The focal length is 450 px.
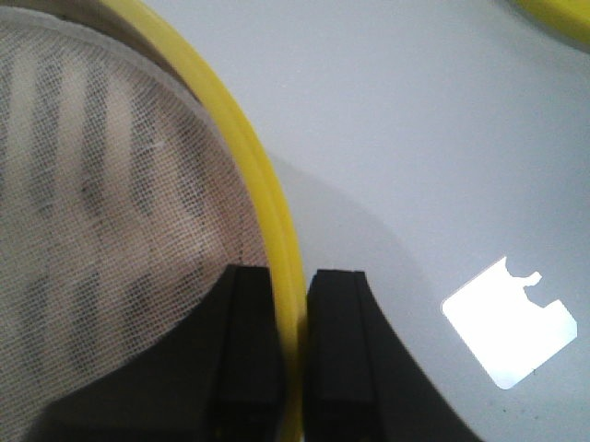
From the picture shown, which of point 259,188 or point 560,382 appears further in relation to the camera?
point 560,382

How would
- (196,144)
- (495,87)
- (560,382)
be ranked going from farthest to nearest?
(495,87) → (560,382) → (196,144)

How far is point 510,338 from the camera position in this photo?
21.9 centimetres

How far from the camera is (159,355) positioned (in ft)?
0.25

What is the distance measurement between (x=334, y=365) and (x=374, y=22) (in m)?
0.21

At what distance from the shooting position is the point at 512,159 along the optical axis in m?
0.23

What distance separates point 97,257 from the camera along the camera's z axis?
143mm

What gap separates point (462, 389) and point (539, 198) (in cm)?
10.2

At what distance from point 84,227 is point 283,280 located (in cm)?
8.1

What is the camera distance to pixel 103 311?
0.14 meters

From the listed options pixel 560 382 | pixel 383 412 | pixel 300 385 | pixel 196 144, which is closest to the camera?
pixel 383 412

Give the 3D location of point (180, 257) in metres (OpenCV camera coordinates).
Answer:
(-0.035, 0.017, 0.139)

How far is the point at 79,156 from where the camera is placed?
0.470ft

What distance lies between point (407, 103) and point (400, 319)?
4.33 inches

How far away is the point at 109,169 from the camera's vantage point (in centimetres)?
14.2

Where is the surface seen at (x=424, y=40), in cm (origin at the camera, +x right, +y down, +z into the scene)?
(6.8, -8.5, 24.1)

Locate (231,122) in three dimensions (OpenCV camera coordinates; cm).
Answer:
(-1.4, -1.7, 9.8)

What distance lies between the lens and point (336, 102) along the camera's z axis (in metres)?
0.24

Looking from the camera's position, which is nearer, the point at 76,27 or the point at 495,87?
the point at 76,27

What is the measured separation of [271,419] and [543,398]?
197mm

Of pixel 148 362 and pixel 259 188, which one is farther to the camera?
pixel 259 188

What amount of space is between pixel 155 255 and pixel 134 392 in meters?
0.08

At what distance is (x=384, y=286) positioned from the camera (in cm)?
22.3
